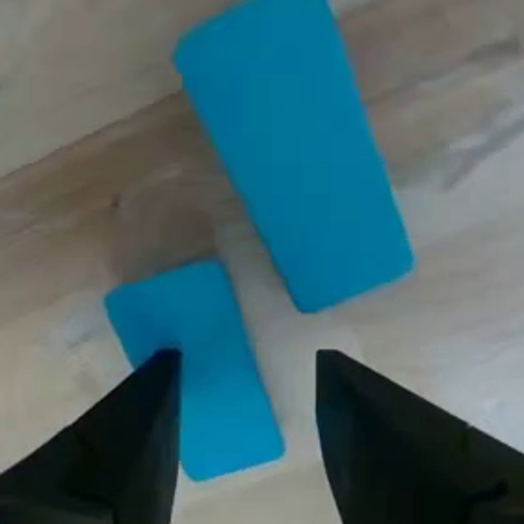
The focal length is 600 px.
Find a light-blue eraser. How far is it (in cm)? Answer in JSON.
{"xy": [262, 64], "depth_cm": 7.7}
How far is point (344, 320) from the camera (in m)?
0.122
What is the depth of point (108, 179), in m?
0.098
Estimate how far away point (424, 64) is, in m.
0.094
